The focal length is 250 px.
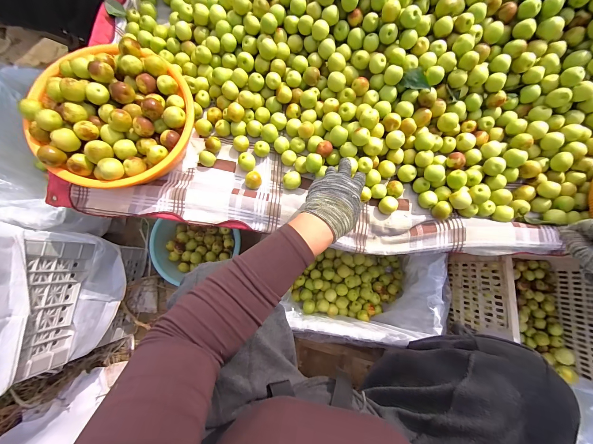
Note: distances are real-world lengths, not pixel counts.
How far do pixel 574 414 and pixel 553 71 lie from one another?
0.573 m

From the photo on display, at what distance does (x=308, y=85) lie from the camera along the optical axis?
0.523 meters

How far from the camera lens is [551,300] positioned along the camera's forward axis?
0.765m

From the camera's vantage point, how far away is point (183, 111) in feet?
1.481

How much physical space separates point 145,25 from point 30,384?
44.90 inches

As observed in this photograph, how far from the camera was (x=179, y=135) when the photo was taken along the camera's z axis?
45.4cm

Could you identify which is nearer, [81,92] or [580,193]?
[81,92]

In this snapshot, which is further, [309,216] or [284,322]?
[284,322]

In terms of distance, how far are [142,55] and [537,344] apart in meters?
1.223

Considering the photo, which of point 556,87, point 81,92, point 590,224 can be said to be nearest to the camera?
point 590,224

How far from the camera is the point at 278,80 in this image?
0.500 meters

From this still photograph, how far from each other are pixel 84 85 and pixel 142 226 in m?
0.544

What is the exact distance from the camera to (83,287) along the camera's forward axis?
610 millimetres

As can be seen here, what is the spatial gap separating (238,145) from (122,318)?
69.8 centimetres

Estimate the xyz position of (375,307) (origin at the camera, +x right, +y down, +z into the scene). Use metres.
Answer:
(0.228, 0.247, 0.728)

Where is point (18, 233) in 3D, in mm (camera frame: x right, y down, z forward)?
(-503, 21, 455)

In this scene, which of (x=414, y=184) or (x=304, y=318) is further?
(x=304, y=318)

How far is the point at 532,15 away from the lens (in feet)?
1.486

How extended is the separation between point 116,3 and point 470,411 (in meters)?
0.975

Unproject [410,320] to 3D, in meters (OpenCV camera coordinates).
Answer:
(0.289, 0.249, 0.636)

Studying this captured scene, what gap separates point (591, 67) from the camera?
1.511 ft

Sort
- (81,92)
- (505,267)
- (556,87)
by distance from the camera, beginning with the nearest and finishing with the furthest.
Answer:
(81,92) < (556,87) < (505,267)

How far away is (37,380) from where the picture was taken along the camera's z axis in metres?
0.836
